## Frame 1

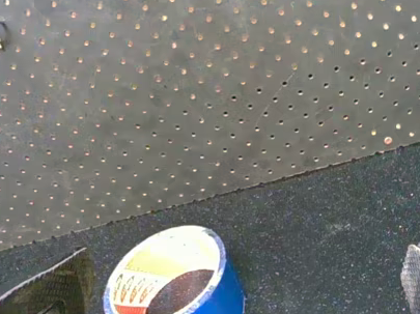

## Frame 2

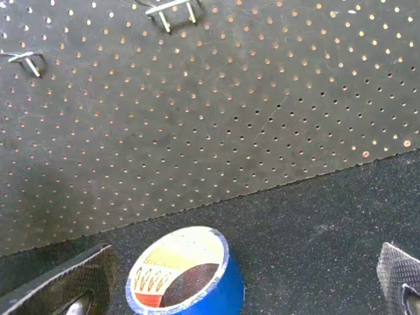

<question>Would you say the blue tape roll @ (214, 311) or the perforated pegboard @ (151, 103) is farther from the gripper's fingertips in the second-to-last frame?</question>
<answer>perforated pegboard</answer>
